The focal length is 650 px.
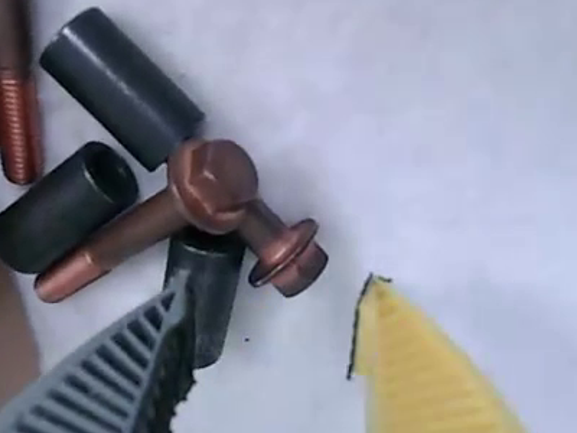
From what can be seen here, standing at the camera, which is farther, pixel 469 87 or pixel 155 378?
pixel 469 87

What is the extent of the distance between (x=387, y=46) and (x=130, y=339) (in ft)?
0.279

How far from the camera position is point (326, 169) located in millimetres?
159

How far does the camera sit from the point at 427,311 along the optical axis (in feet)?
0.558

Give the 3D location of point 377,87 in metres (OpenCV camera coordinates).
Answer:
(0.020, -0.030, 0.150)

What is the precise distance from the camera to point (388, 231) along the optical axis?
0.163 m

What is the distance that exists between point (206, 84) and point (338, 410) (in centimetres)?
9.6

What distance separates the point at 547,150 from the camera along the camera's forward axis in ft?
0.497

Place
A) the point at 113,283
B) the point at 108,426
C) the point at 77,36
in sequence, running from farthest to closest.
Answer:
1. the point at 113,283
2. the point at 77,36
3. the point at 108,426

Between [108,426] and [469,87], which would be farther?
[469,87]

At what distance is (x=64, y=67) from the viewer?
0.142 meters

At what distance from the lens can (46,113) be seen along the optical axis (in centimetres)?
16.0

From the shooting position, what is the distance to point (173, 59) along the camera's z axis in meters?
0.153

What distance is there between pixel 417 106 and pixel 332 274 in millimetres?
48

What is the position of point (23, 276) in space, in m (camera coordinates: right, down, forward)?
(-0.075, 0.017, 0.180)

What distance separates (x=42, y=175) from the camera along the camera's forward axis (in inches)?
6.62

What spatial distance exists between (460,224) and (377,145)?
0.092 feet

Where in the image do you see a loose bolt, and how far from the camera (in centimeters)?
(136, 227), 15.2 centimeters
